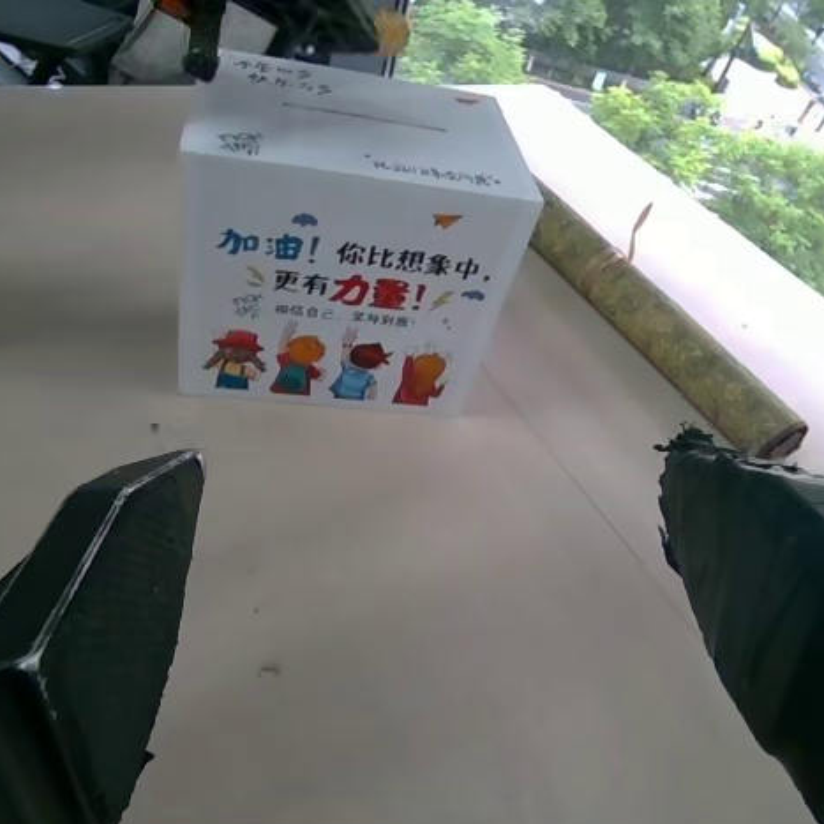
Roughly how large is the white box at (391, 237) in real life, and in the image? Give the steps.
Actual span ≈ 16.9 cm
Opposite edges: (184, 220), (523, 248)
Span in the image = sqrt((523 - 184)^2 + (248 - 220)^2) = 340 px
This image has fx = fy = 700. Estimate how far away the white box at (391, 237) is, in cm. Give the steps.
Depth = focal length * actual span / span in the image = 700 * 16.9 / 340 = 34.8 cm
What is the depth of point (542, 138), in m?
0.721
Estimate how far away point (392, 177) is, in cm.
32.8
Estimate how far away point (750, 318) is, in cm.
52.1
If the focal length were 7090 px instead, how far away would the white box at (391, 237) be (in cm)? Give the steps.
Depth = focal length * actual span / span in the image = 7090 * 16.9 / 340 = 352.4 cm
